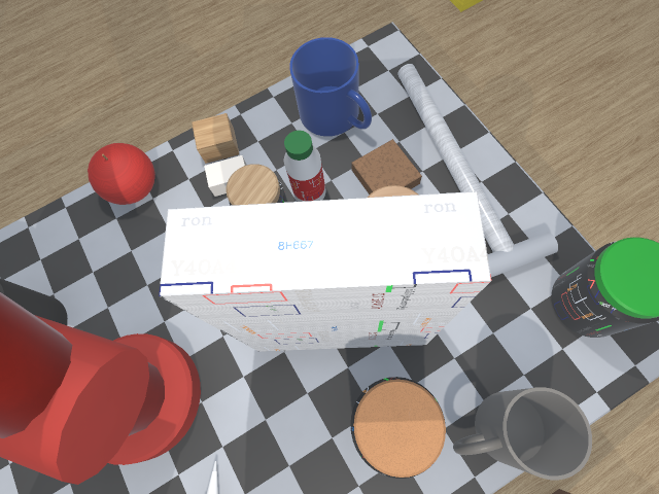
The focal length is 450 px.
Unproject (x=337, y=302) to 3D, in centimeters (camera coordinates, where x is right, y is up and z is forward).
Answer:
(0.5, -3.7, 29.6)

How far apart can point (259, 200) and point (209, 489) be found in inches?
12.10

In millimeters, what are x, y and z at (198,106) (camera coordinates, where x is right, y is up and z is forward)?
(-509, 545, 1733)

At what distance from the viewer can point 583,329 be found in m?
0.49

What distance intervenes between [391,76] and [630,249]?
389 millimetres

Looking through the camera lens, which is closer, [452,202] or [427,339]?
[452,202]

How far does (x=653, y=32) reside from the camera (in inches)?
67.26

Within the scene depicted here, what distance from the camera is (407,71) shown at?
0.62m

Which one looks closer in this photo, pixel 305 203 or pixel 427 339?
pixel 305 203

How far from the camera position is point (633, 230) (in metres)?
1.45

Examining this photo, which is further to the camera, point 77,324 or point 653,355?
point 77,324

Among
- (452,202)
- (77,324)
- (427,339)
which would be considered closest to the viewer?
(452,202)

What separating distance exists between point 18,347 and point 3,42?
2.25 meters

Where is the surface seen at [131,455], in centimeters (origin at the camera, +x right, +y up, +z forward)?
(-20.6, -21.7, 46.5)

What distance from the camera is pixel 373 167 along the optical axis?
1.884ft

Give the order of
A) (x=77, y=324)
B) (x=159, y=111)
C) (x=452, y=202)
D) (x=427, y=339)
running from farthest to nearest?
(x=159, y=111), (x=77, y=324), (x=427, y=339), (x=452, y=202)

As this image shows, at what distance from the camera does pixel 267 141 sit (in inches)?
24.61

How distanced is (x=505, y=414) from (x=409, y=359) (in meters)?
0.14

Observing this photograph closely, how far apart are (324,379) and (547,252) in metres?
0.30

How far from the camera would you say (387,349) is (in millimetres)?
518

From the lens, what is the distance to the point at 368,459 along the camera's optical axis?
0.35 m

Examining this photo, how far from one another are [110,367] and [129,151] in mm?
315

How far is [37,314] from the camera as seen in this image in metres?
0.50
